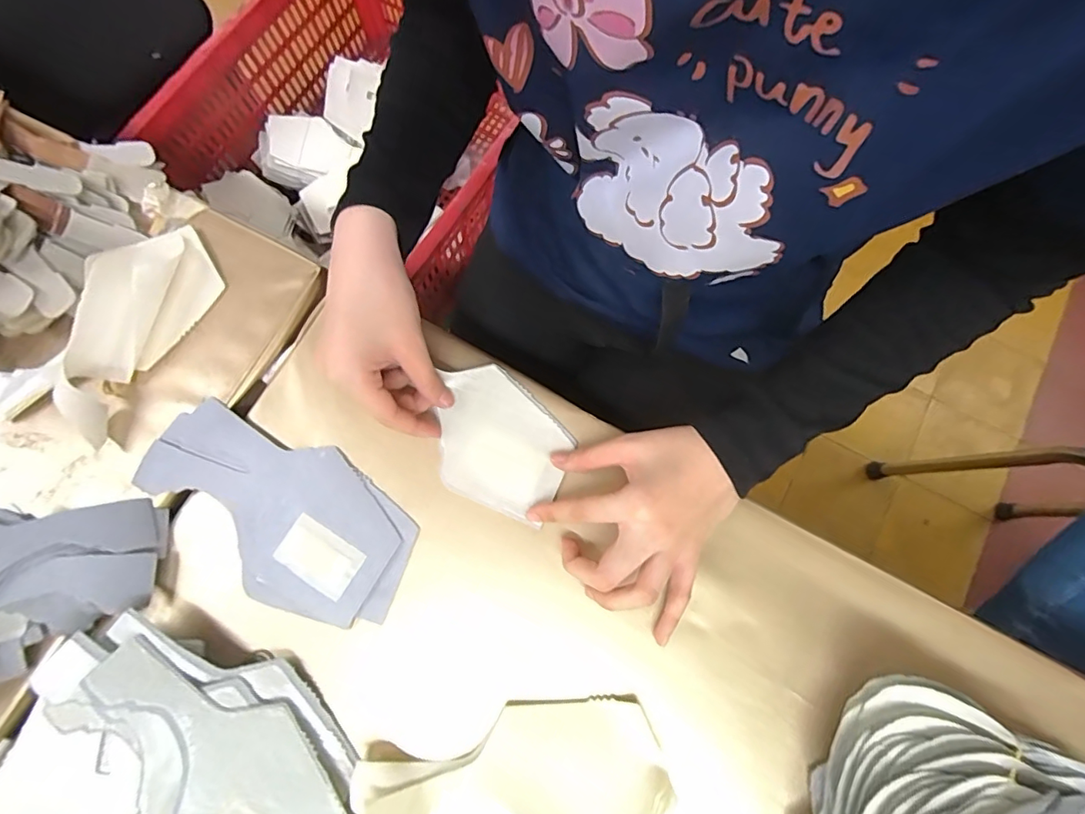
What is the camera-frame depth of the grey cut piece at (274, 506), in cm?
35.6
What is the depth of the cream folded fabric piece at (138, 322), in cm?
37.4
